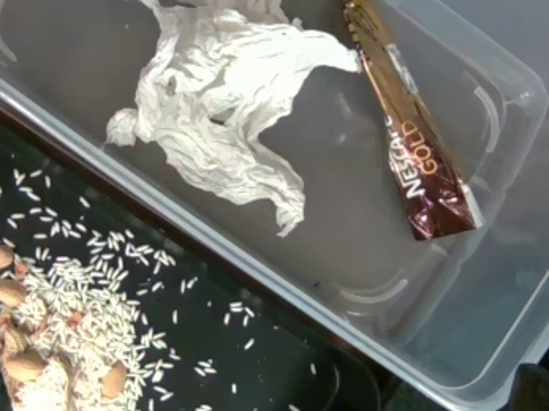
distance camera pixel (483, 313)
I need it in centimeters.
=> Approximately 23.4 centimeters
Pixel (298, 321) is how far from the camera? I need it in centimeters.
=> Approximately 28.3 centimeters
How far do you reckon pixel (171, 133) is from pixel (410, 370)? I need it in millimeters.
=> Approximately 154 millimeters
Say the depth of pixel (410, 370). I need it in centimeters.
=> Approximately 19.0 centimeters
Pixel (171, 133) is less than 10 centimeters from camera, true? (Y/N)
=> N
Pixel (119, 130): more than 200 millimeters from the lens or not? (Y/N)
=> Y
